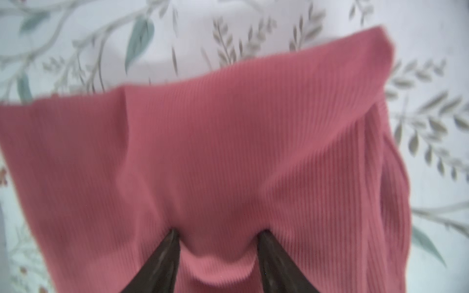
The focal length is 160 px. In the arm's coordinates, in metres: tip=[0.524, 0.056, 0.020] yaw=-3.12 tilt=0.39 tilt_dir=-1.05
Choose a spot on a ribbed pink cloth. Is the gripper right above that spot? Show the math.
Ribbed pink cloth: at (261, 172)
Spot straight below the gripper: (220, 239)
Offset right in the picture ≈ 0.022 m
Offset up in the picture ≈ 0.039 m
Picture right, in the arm's axes = (cos(yaw), sin(yaw)) = (cos(-3.12), sin(-3.12)) = (-1.000, -0.022)
Picture up, in the arm's axes = (-sin(yaw), cos(yaw)) = (0.022, -1.000)
Move = offset right × picture right + offset up × picture up = 0.022 × (-1.000, -0.022) + 0.039 × (0.022, -1.000) = (-0.021, -0.039) m
Target = tip + move = (0.524, 0.056) + (-0.021, -0.039) = (0.503, 0.017) m
Length of the move = √((-0.021)² + (-0.039)²) = 0.044 m
Lined up (within 0.02 m)? 0.044 ≥ 0.02, so no
